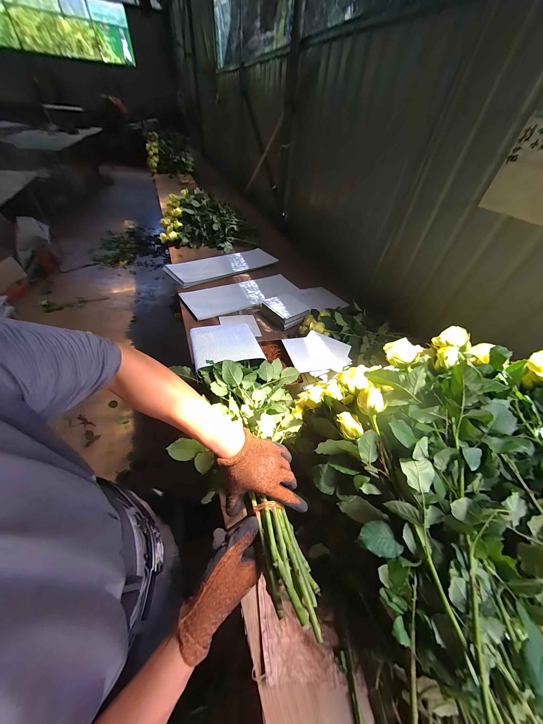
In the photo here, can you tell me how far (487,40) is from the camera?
25.70 inches

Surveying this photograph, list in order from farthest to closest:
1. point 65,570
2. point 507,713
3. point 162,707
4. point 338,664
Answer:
point 338,664 → point 507,713 → point 162,707 → point 65,570

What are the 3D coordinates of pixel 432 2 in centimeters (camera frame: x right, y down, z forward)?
(52.7, -117.5, 75.9)

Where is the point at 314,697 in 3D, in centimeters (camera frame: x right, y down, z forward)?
(6.9, 54.4, 37.6)

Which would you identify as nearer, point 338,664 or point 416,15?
point 338,664

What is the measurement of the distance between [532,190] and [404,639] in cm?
106.8

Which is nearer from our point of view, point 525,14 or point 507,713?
point 507,713

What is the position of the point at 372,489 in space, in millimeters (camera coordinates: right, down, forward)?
(159, 202, 368)

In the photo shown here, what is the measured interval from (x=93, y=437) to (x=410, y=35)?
240.7cm

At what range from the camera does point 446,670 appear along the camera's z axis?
30.0cm

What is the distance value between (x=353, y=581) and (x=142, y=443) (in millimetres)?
1399

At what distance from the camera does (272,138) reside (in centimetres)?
176.0

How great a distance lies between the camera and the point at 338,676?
0.392m

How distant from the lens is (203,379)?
57.1 centimetres

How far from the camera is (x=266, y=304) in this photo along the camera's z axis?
41.48 inches

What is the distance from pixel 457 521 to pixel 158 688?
16.24 inches

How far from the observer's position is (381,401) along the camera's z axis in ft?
1.300

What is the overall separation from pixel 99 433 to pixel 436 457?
1.752m

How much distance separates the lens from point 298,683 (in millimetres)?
383

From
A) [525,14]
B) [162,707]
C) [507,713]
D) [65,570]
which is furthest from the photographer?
[525,14]

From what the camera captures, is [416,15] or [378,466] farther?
[416,15]

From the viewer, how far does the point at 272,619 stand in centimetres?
42.3

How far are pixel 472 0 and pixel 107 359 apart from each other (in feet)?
4.642
